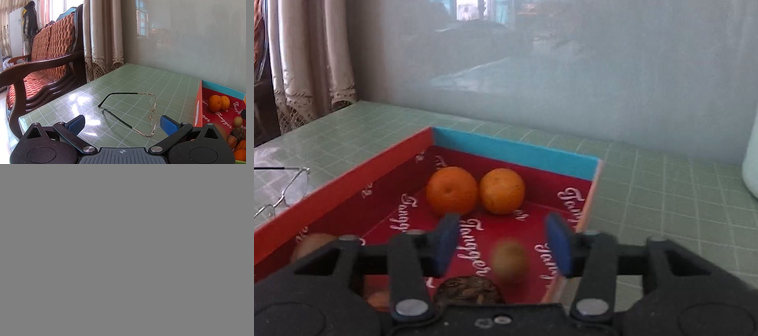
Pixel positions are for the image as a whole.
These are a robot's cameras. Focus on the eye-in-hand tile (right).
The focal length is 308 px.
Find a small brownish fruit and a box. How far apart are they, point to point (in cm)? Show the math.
Small brownish fruit: pixel (509, 261), depth ≈ 19.0 cm
Box: pixel (510, 149), depth ≈ 27.2 cm
Difference across the image ≈ 7.2 cm
Depth difference = 27.2 - 19.0 = 8.2 cm
Straight-line distance = √(difference across the image² + depth difference²) = √(7.2² + 8.2²) = 10.9 cm
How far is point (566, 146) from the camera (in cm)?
39.3
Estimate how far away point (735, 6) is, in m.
0.282
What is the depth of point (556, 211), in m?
0.268
